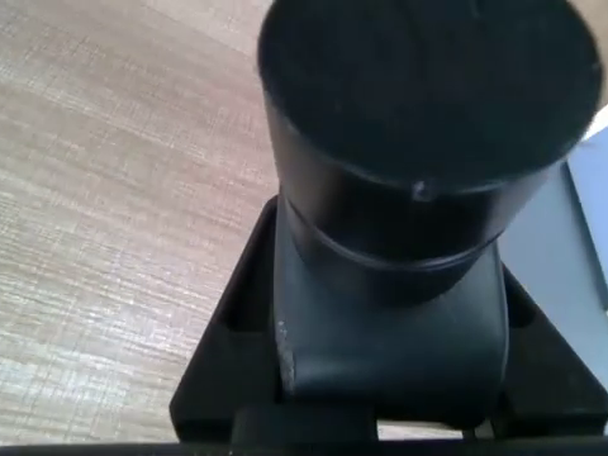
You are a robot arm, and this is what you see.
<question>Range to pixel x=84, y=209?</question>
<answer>19.9 centimeters.</answer>
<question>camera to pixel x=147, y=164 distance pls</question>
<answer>22.4 centimeters.</answer>
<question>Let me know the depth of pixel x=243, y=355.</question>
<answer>7.7 centimeters.</answer>
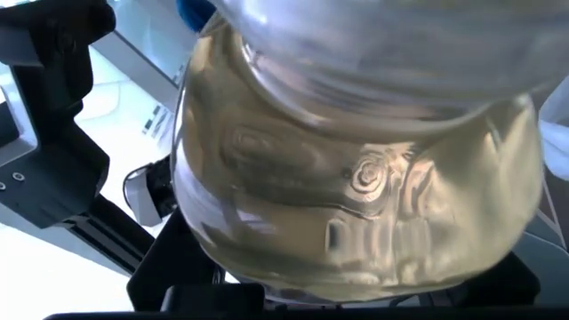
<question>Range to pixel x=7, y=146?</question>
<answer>22.8 centimeters.</answer>
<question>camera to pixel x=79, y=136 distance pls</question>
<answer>25.4 centimeters.</answer>
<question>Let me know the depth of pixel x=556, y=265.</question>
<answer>94.9 centimeters.</answer>
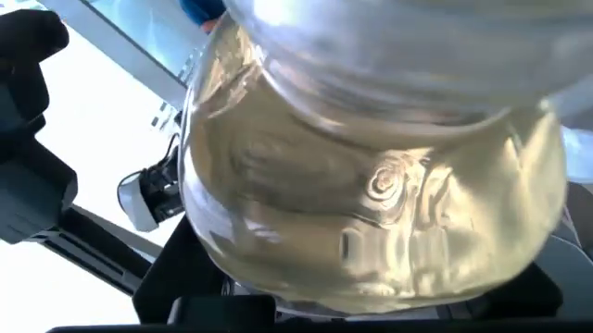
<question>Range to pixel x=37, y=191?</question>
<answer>26.6 centimeters.</answer>
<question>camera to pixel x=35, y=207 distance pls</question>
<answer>27.0 centimeters.</answer>
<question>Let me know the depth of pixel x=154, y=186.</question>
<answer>71.6 centimeters.</answer>
